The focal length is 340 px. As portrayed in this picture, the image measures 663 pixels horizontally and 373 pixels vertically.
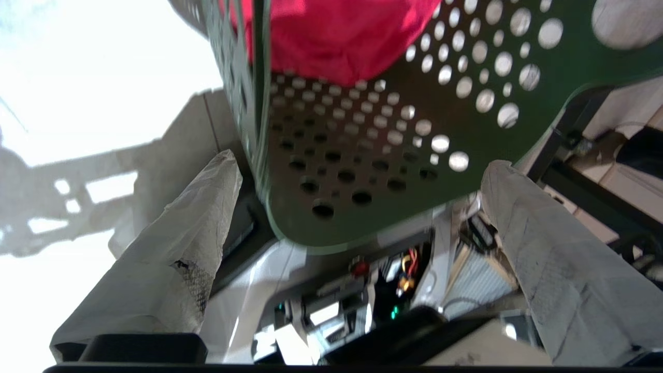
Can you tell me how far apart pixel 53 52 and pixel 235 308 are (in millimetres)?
368

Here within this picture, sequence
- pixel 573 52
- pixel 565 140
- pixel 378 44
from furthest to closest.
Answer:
pixel 565 140, pixel 378 44, pixel 573 52

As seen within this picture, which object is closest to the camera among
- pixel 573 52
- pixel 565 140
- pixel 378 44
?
pixel 573 52

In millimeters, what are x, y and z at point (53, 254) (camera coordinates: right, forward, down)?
(-442, 532, 106)

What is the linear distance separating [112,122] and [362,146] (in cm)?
34.9

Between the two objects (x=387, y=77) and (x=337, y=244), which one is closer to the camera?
(x=337, y=244)

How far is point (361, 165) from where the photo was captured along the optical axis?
0.331m

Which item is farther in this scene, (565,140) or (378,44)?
(565,140)

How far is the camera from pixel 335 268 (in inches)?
18.12

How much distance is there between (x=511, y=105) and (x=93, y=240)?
0.629 metres

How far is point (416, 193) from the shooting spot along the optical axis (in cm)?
31.7

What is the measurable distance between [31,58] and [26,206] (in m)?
0.211

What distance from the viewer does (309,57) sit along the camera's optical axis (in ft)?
1.150

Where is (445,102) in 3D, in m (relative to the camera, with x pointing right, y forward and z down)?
(0.125, 0.371, -0.095)

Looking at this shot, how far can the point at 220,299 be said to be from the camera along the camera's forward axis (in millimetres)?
394

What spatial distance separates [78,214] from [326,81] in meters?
0.428

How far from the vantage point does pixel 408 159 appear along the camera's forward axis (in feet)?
1.155

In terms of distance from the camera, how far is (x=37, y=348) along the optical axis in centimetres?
64.0

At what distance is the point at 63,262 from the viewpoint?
551 millimetres

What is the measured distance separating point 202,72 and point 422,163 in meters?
0.334

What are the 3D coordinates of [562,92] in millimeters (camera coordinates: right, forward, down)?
(190, 276, -78)

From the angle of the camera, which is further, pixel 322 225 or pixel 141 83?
pixel 141 83

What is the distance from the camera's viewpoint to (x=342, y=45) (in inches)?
13.42
